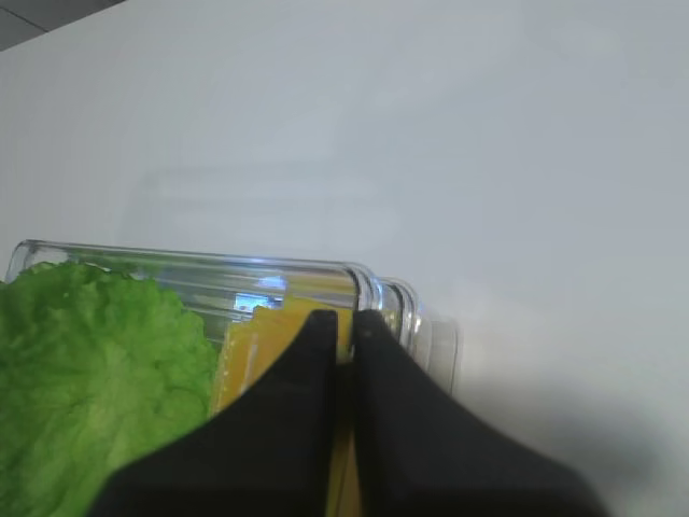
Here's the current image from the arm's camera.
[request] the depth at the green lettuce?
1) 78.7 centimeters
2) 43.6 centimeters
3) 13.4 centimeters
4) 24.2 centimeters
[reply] 4
